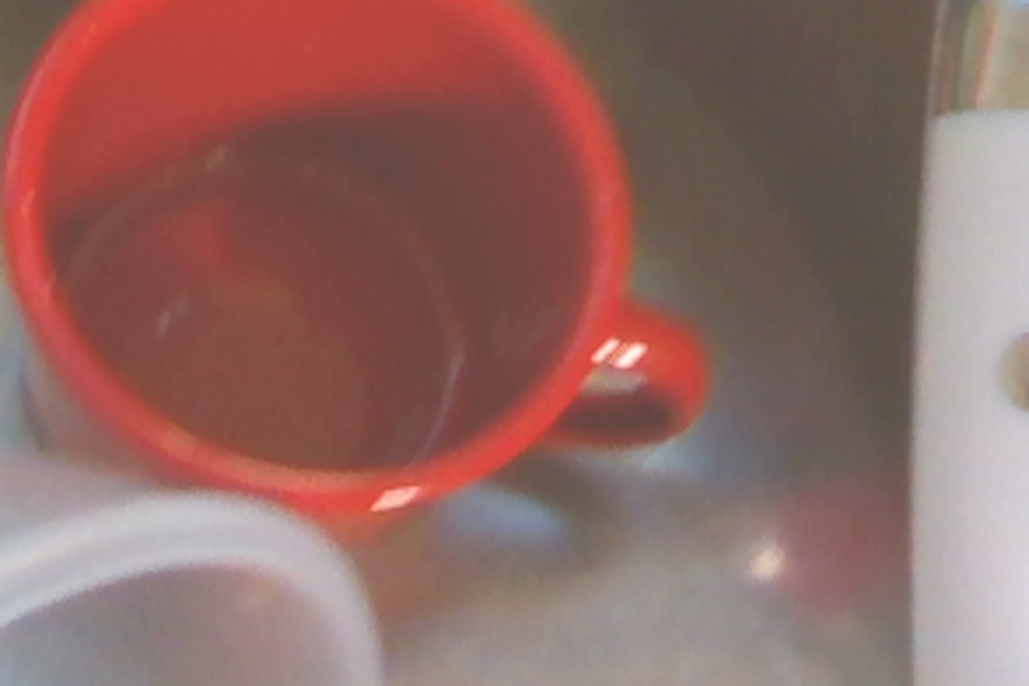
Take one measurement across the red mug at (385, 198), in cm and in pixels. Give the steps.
Physical span ≈ 9.7 cm
Endpoints: (19, 296), (614, 137)
Span in the image = √((614 - 19)² + (296 - 137)²) = 616 px
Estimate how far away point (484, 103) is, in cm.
35.8
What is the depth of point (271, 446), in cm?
38.0
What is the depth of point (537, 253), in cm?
36.0
